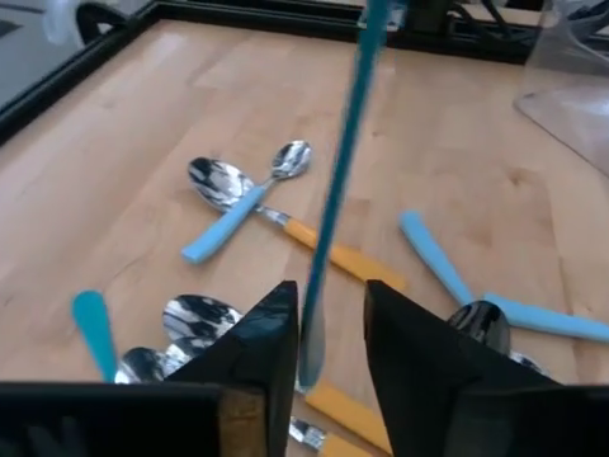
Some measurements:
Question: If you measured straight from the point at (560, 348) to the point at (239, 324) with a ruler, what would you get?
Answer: 25.4 centimetres.

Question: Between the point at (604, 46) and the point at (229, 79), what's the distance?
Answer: 43.7 centimetres.

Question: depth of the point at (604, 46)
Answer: 48.7 centimetres.

